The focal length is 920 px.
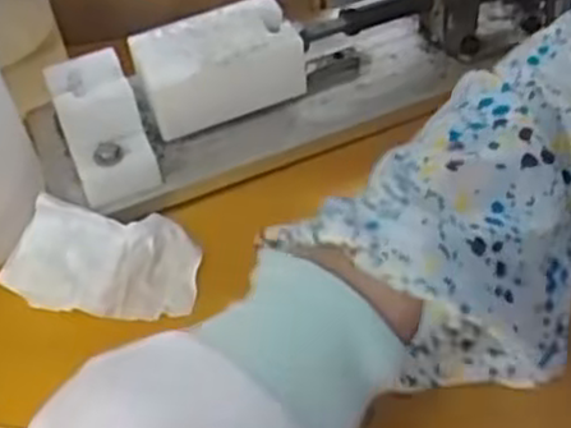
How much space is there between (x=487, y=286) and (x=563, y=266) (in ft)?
0.128

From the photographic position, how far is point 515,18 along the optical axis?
456 mm

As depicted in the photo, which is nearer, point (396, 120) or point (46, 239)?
point (46, 239)

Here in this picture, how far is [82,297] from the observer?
1.231 ft

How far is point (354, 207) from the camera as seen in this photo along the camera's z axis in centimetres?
30.5

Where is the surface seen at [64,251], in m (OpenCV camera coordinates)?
(-0.091, 0.015, 0.385)

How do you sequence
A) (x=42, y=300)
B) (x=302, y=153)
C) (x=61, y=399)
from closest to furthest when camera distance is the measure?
(x=61, y=399)
(x=42, y=300)
(x=302, y=153)

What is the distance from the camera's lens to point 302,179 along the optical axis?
42.9cm

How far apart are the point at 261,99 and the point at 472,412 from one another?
163 mm

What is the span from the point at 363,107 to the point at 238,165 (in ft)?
0.213

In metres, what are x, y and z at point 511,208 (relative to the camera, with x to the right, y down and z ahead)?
(0.077, -0.002, 0.313)

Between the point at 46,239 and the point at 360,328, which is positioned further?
the point at 46,239

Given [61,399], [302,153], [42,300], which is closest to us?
[61,399]

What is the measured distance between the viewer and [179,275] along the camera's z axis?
1.270 feet

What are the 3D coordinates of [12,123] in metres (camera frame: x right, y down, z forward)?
(-0.112, -0.037, 0.379)

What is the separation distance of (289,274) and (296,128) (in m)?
0.146

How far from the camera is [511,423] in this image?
342 mm

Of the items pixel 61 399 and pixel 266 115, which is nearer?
pixel 61 399

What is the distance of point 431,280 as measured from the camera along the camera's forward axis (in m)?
0.283

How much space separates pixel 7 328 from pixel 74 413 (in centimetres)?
13.0

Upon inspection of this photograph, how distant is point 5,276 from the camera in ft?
1.295

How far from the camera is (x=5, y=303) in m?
0.391
